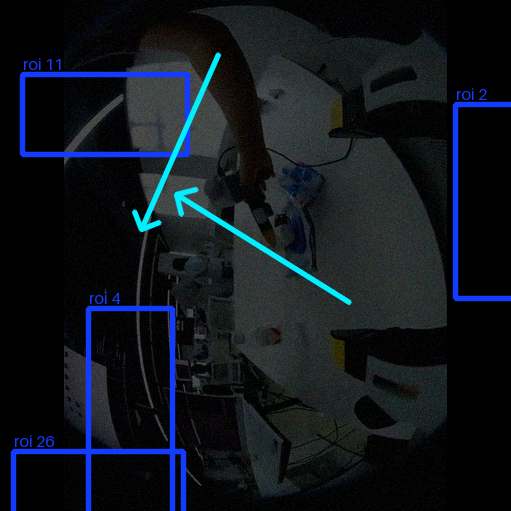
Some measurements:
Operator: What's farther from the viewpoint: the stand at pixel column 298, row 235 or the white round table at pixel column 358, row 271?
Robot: the stand
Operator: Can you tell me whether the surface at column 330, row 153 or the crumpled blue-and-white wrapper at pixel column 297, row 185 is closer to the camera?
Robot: the surface at column 330, row 153
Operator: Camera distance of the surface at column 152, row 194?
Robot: 141.6 in
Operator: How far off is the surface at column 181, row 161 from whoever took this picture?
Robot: 109.2 in
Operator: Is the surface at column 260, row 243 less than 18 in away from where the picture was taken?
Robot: no
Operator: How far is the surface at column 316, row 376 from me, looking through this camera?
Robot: 11.4 in
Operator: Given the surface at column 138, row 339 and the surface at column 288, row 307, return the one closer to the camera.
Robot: the surface at column 288, row 307
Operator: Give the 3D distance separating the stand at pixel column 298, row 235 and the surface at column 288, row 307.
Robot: 8.4 in
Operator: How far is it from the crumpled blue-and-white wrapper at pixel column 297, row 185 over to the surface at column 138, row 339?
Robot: 182.6 in
